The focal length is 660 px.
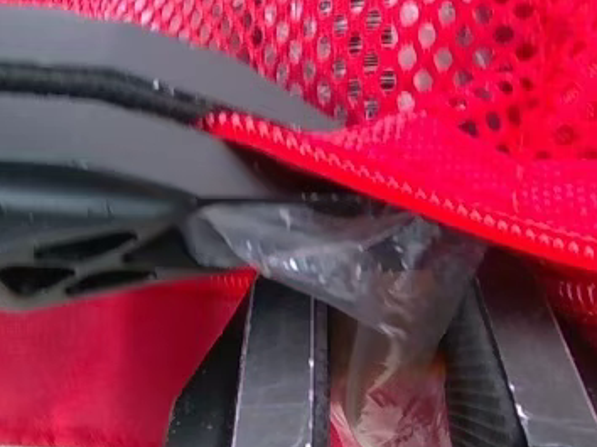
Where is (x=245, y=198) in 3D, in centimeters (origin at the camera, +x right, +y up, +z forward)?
(-0.6, 0.3, 6.8)

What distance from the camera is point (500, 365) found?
64mm

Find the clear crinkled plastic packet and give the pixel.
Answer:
[354, 263]

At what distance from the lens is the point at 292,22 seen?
0.102 meters

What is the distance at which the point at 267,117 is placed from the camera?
0.228 feet

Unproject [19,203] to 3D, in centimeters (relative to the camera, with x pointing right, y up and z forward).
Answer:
(-2.7, 0.2, 6.2)

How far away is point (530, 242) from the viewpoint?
0.066 m

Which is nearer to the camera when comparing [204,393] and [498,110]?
[204,393]

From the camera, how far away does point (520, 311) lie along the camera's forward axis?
2.64 inches

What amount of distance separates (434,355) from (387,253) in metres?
0.014

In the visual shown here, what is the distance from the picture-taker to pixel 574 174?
0.254 ft

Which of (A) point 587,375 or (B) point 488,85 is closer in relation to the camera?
(A) point 587,375

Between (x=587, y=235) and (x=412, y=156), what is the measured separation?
20 millimetres

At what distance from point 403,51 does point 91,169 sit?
0.050m

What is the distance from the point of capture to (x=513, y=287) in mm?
69

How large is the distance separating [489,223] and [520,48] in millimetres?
33

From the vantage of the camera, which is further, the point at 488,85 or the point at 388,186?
the point at 488,85

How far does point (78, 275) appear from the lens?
0.073 metres
